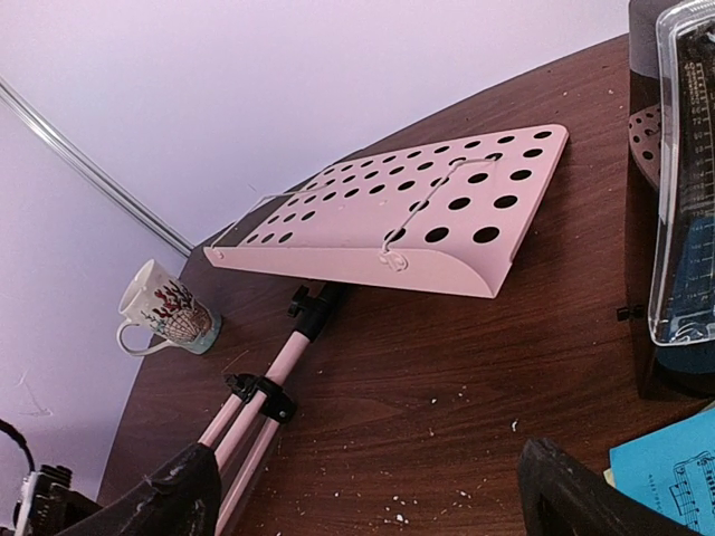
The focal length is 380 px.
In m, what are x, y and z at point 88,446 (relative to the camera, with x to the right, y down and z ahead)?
(-0.552, 0.364, 0.565)

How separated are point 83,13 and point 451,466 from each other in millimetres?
836

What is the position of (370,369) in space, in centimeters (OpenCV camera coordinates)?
(0.7, 9.1, 32.5)

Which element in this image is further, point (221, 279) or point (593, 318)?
point (221, 279)

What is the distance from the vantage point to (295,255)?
12.67 inches

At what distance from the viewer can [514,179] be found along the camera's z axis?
0.29m

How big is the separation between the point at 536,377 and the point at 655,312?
0.368 ft

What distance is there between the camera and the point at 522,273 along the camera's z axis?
28.6cm

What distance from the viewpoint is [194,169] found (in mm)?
701

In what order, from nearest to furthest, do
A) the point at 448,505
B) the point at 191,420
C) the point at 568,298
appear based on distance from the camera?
the point at 448,505 → the point at 568,298 → the point at 191,420

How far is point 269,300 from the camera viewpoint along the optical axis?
19.47 inches

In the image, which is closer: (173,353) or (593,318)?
(593,318)

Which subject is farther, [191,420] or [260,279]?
[260,279]

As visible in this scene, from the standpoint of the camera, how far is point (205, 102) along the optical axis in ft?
1.90

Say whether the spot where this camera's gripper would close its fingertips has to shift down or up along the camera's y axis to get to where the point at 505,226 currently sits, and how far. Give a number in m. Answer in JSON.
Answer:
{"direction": "up", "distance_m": 0.081}

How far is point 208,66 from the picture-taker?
526 millimetres

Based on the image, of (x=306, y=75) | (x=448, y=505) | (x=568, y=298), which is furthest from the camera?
(x=306, y=75)

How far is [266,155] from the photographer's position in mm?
654

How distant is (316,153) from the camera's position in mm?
635

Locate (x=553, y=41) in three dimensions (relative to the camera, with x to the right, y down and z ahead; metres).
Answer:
(0.262, -0.307, 0.412)

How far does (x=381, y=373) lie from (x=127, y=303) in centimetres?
40.4

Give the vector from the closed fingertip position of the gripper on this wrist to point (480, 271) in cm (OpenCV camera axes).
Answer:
(6.8, -5.1, 12.3)

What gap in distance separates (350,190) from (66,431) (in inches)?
27.98

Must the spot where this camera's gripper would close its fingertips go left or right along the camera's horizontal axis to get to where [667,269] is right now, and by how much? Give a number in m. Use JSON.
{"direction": "right", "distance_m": 0.120}

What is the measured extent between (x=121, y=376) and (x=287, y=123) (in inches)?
24.68

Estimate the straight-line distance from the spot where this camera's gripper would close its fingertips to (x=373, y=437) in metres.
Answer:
0.20

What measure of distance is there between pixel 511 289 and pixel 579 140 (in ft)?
0.59
